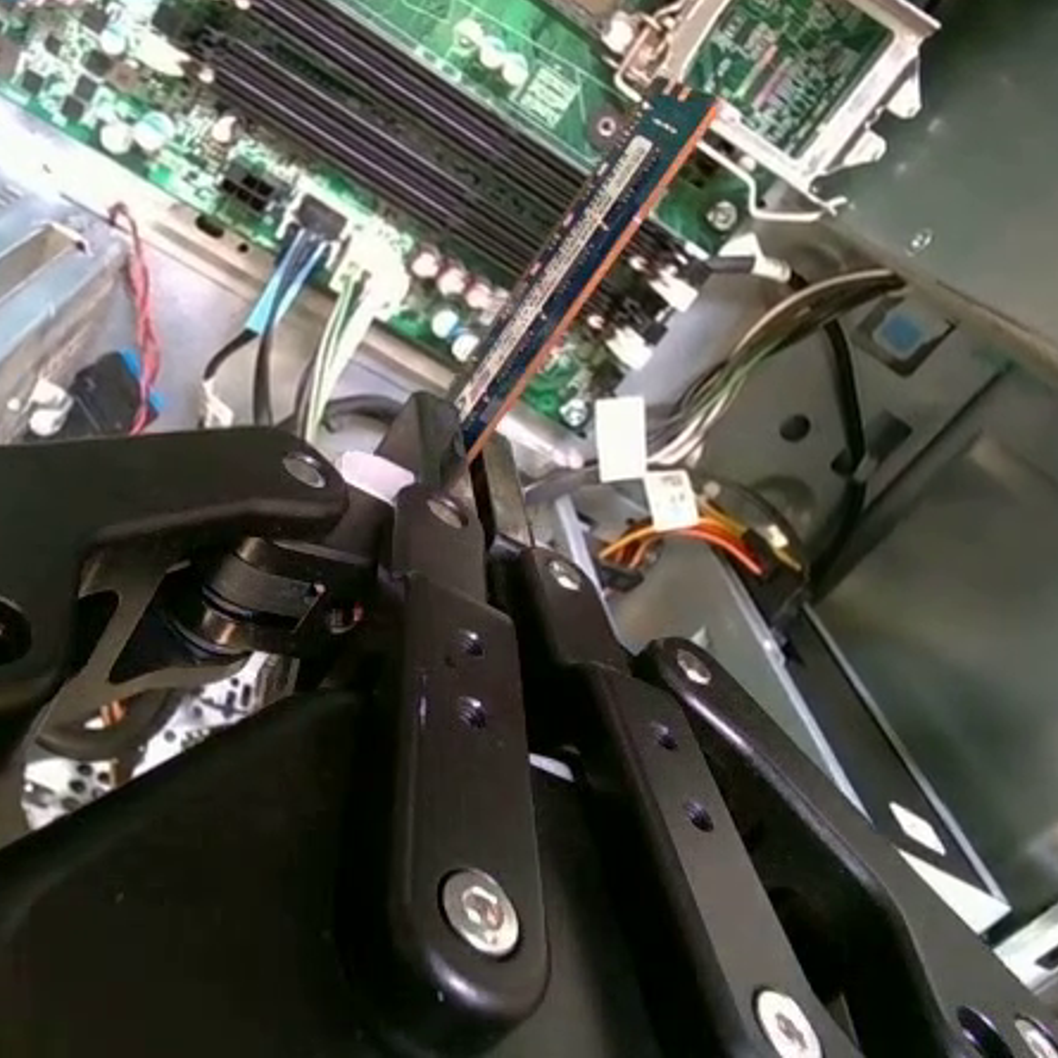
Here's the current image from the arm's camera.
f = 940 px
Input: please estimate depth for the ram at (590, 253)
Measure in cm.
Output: 13.5 cm
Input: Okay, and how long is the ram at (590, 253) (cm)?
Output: 5.7 cm
